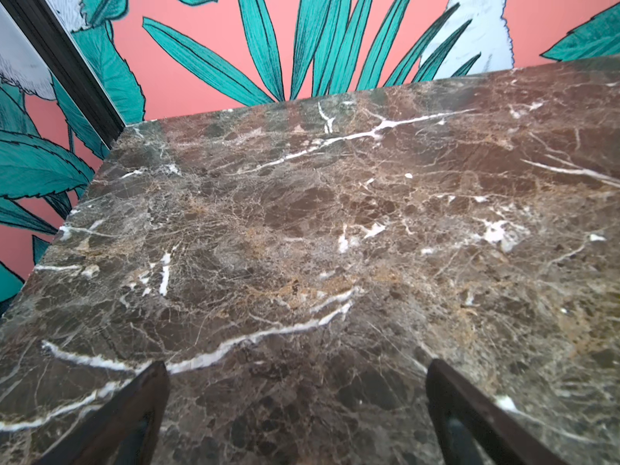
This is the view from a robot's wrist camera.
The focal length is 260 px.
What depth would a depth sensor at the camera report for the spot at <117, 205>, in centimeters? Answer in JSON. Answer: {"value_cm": 27.0}
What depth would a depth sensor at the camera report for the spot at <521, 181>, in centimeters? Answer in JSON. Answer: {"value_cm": 23.9}
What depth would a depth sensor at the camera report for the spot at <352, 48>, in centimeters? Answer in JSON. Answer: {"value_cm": 35.1}
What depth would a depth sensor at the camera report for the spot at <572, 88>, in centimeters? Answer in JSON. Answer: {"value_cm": 31.7}
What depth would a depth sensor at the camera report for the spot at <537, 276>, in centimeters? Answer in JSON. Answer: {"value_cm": 18.7}
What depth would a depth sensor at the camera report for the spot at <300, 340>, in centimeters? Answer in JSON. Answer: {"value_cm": 17.4}
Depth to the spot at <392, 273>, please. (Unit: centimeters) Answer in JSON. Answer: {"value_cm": 19.7}
